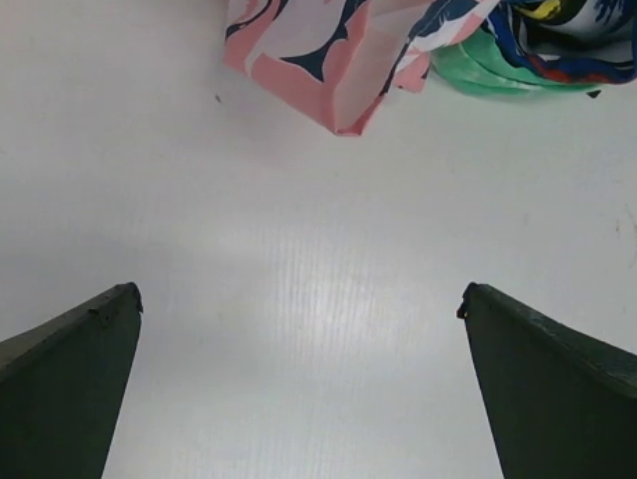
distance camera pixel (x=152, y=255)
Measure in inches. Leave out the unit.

12.7

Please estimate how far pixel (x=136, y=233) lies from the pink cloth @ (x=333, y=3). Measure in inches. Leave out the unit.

6.9

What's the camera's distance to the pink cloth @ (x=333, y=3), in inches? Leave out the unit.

9.2

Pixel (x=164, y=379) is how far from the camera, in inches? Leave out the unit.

12.7

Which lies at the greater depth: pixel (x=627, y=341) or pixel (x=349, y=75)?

pixel (x=627, y=341)

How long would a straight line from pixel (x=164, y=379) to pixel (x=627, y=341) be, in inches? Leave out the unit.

12.9

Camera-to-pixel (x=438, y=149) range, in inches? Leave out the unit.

14.7

